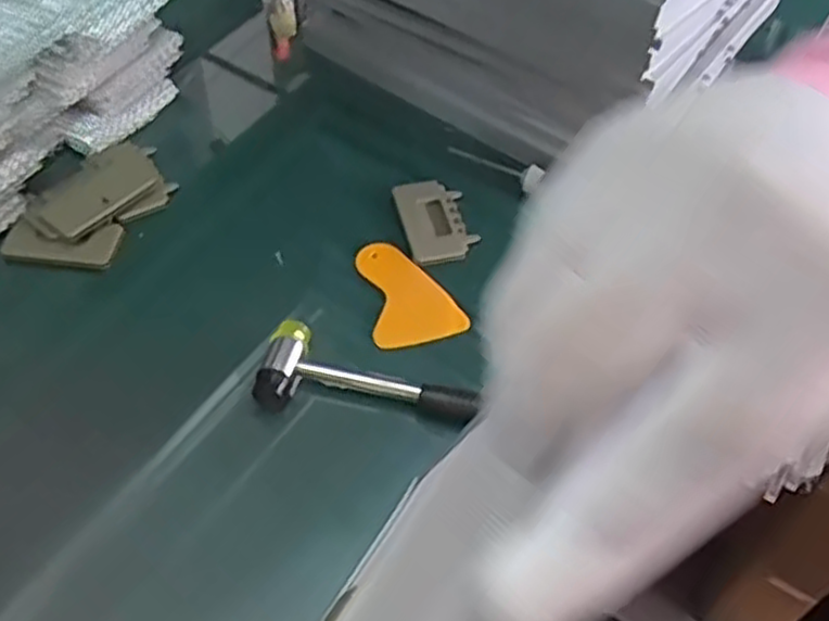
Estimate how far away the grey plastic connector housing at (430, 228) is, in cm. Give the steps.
Endpoints: (424, 181), (451, 261)
Actual size ≈ 6.9 cm
Size in the image = √((451 - 424)² + (261 - 181)²) = 84 px
Focal length ≈ 810 px
Distance from the camera = focal length · actual size / size in the image = 810 · 6.9 / 84 = 66.5 cm
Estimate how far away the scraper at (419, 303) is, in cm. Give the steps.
Endpoints: (386, 242), (411, 347)
Actual size ≈ 8.2 cm
Size in the image = √((411 - 386)² + (347 - 242)²) = 108 px
Distance from the camera = focal length · actual size / size in the image = 810 · 8.2 / 108 = 61.5 cm
